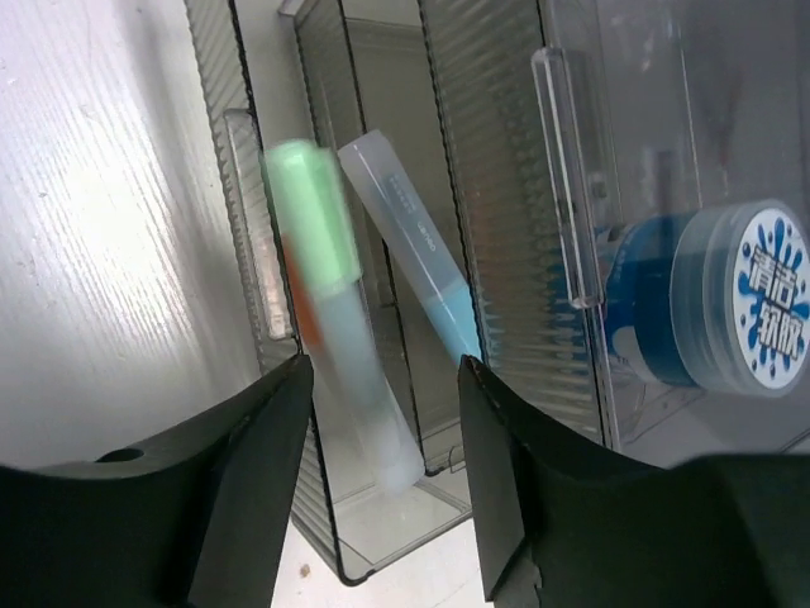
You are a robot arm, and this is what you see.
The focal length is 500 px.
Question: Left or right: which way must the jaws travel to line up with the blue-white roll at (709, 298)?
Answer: Right.

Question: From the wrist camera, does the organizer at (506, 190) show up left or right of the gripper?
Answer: Right.

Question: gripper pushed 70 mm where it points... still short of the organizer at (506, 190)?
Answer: Nope.

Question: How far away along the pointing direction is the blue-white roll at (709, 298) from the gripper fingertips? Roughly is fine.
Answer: 16 mm.

